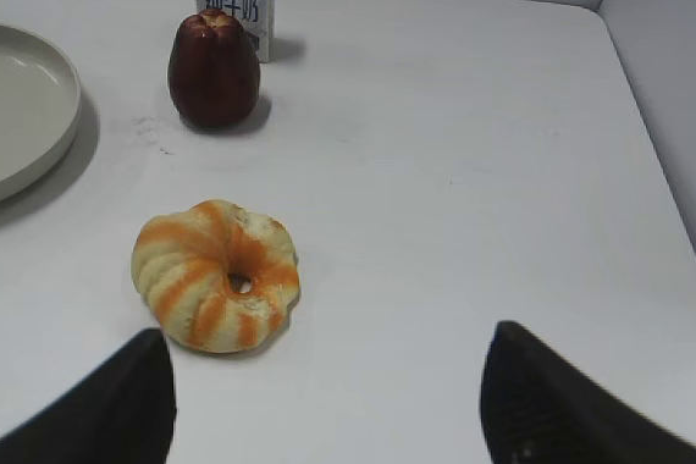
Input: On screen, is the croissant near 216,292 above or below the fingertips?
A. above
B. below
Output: A
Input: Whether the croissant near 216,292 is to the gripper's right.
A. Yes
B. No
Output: B
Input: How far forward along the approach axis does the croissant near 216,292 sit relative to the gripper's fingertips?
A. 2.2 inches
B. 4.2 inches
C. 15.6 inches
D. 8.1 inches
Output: D
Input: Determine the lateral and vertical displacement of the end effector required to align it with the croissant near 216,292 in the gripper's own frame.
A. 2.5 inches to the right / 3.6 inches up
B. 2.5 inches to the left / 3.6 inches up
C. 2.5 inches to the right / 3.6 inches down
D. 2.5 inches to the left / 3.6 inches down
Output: D
